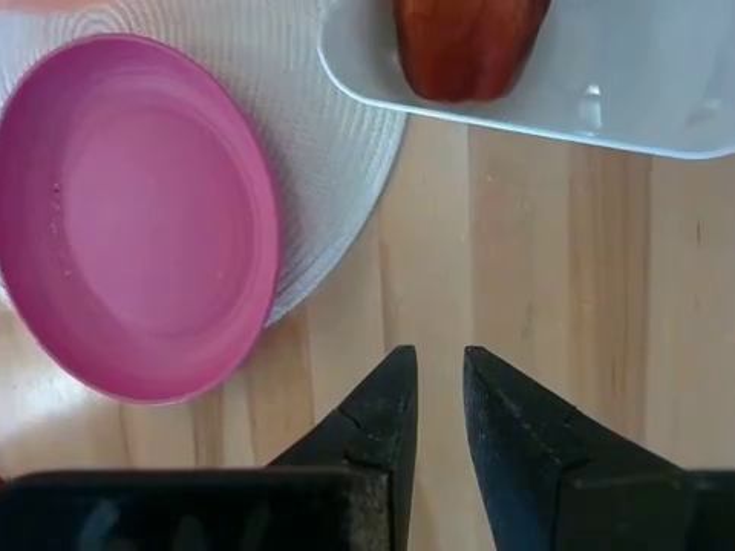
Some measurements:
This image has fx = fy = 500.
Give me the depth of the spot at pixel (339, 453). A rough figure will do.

The distance from the camera to the spot at pixel (339, 453) is 61 millimetres.

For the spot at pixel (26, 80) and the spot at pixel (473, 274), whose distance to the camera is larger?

Of the spot at pixel (26, 80) and the spot at pixel (473, 274), the more remote from the camera is the spot at pixel (26, 80).

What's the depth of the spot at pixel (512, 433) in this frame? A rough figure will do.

The spot at pixel (512, 433) is at a depth of 71 millimetres.

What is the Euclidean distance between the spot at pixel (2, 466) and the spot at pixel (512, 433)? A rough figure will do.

In the real scene, the spot at pixel (2, 466) and the spot at pixel (512, 433) are separated by 453 millimetres, point to point.

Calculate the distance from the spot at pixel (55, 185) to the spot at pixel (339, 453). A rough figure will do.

distance from the spot at pixel (55, 185) to the spot at pixel (339, 453) is roughly 320 millimetres

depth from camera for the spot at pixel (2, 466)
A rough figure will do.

From the lens, the spot at pixel (2, 466) is about 389 millimetres away.

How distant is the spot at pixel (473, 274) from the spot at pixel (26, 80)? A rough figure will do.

The real-world distance between the spot at pixel (26, 80) and the spot at pixel (473, 274) is approximately 258 millimetres.

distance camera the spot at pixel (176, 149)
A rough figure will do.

Looking through the camera, the spot at pixel (176, 149) is about 275 millimetres away.

